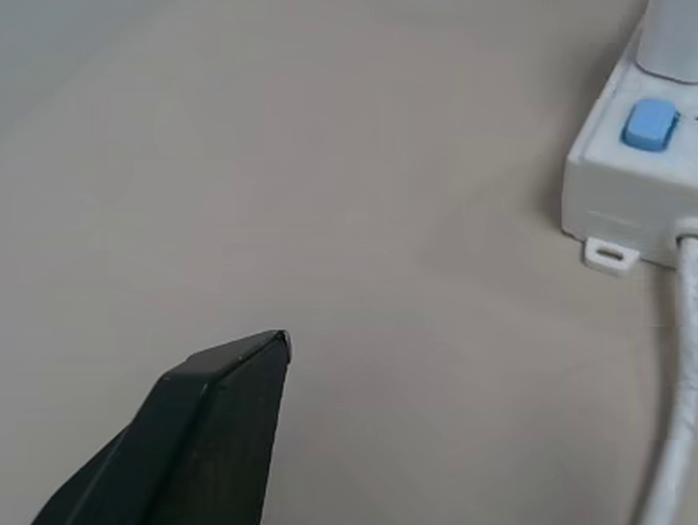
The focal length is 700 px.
Q1. From the camera, how far is the power strip?
A1. Looks like 185 mm.

Q2. I'm about to grab the blue switch @ x=651, y=125. How wide is it?
A2. Looks like 12 mm.

